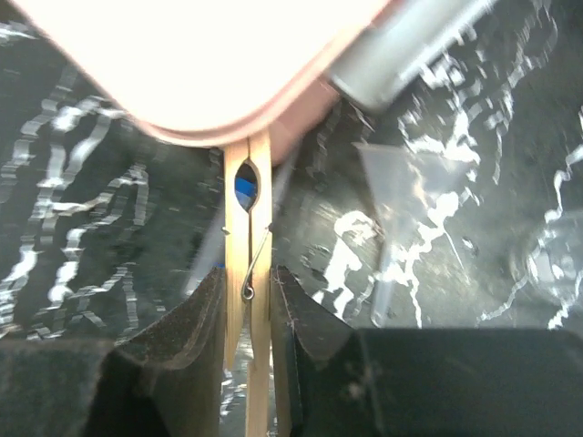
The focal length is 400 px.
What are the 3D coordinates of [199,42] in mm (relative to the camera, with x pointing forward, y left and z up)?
(110, 26, 50)

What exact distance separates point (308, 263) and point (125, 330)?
0.420 ft

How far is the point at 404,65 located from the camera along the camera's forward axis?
0.407ft

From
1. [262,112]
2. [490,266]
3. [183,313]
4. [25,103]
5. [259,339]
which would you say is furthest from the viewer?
[25,103]

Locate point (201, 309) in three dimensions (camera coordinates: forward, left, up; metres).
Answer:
(0.096, 0.022, -0.023)

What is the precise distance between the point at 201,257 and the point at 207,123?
0.153 metres

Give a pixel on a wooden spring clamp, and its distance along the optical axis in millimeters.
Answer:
(248, 209), 151 millimeters

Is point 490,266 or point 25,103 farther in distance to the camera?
point 25,103

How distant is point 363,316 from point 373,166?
3.65 inches

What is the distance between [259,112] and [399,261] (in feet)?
0.528

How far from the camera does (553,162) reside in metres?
0.247

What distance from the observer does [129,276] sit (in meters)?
0.254

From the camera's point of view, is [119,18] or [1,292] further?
[1,292]

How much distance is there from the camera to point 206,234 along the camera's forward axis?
0.835ft

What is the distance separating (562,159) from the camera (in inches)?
9.73

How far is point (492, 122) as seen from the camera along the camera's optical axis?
0.253 metres

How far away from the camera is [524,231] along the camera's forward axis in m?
0.243

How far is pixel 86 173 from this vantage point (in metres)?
0.267
